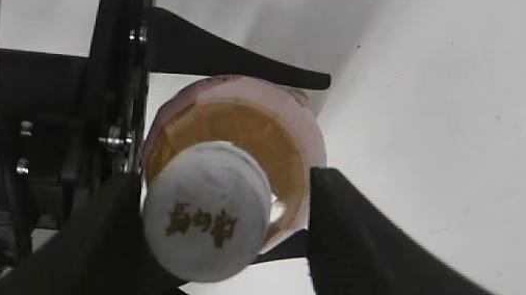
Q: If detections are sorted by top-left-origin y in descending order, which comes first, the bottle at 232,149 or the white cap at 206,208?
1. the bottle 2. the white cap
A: 2. the white cap
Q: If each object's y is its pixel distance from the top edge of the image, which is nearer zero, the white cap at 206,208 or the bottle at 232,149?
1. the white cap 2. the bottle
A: 2. the bottle
